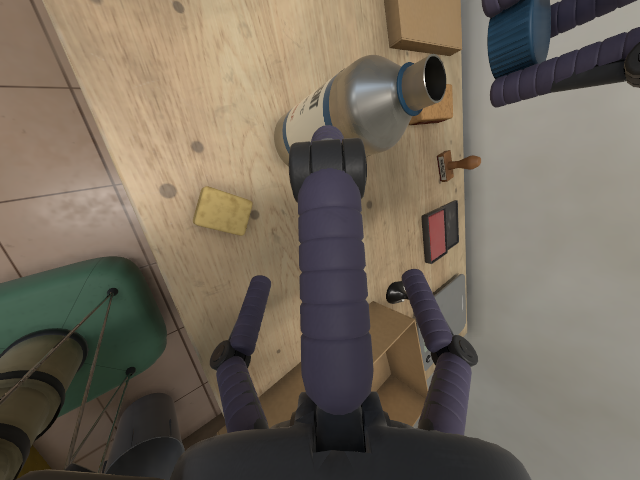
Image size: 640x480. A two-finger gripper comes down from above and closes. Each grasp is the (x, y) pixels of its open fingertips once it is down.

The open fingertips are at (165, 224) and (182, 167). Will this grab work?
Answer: No

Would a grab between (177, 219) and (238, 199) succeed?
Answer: No

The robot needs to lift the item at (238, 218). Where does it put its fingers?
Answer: [[214, 240], [229, 184]]

